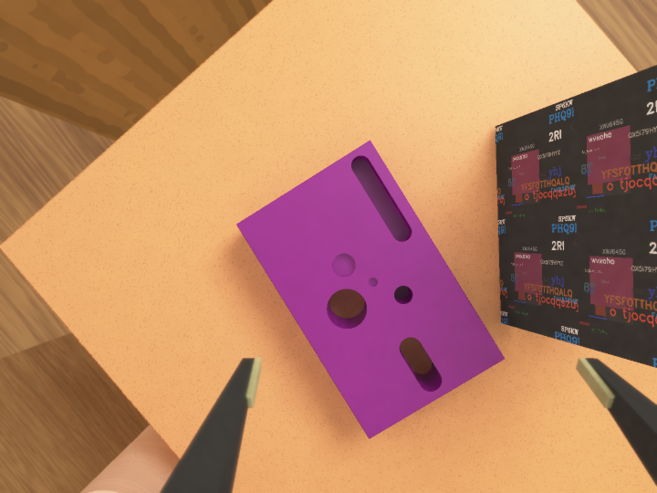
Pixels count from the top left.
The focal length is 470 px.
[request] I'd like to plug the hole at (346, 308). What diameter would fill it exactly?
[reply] Around 0.03 meters.
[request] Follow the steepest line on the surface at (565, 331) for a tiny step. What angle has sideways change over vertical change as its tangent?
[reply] Around 17°.
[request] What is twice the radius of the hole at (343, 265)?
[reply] Around 0.02 meters.
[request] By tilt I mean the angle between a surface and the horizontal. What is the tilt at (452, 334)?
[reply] Around 0°.
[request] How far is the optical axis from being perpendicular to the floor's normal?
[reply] Around 87°.
